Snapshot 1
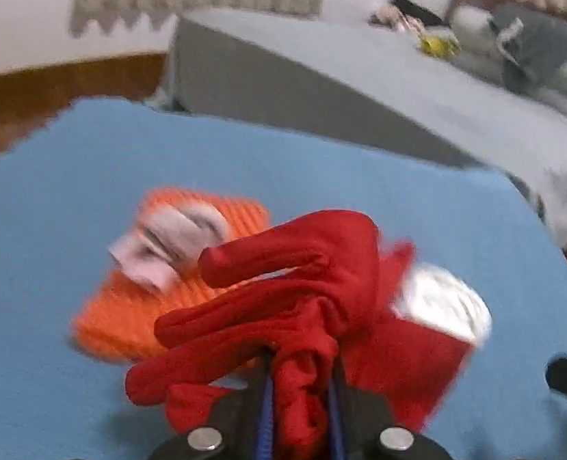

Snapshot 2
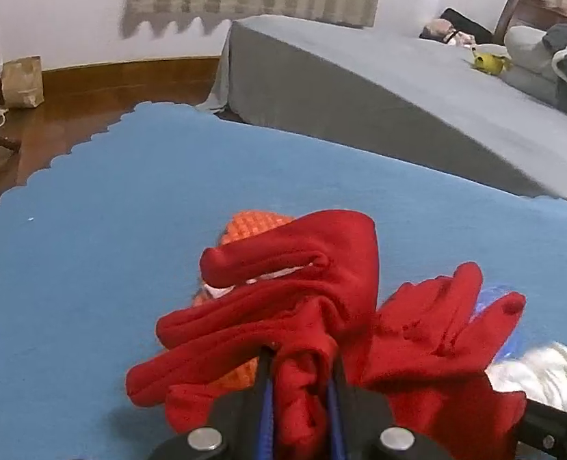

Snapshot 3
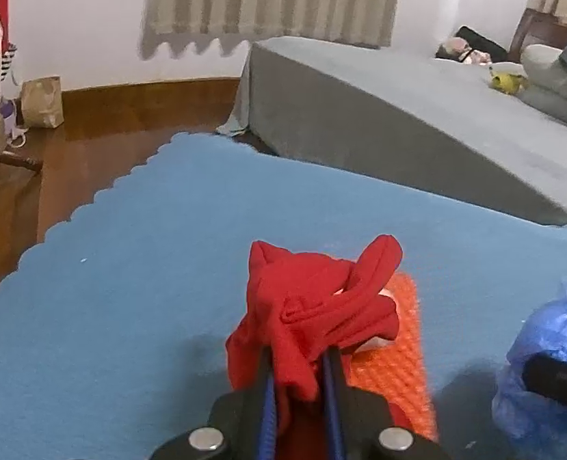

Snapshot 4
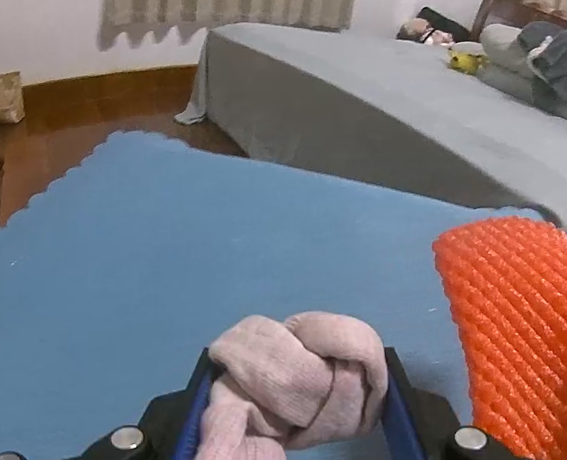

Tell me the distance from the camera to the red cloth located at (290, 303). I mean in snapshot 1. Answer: About 4.8 inches from the camera.
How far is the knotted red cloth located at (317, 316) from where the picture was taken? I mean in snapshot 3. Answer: Looks like 4.0 inches.
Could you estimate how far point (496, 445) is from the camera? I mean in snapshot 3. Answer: Roughly 7.7 inches.
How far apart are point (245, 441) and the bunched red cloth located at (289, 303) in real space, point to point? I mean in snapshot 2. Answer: Just about 2.0 inches.
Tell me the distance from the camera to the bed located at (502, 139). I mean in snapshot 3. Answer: Roughly 36.9 inches from the viewpoint.
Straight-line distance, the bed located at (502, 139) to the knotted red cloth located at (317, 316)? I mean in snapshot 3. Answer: approx 40.4 inches
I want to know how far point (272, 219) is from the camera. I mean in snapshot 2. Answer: Close to 11.1 inches.
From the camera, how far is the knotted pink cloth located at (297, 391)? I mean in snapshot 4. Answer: Somewhere near 3.6 inches.
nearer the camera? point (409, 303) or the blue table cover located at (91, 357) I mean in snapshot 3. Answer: The nearer one is the blue table cover located at (91, 357).
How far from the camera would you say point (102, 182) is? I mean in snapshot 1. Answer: Roughly 13.5 inches from the viewpoint.
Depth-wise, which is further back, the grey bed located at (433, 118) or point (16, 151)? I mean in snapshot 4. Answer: Point (16, 151) is further.
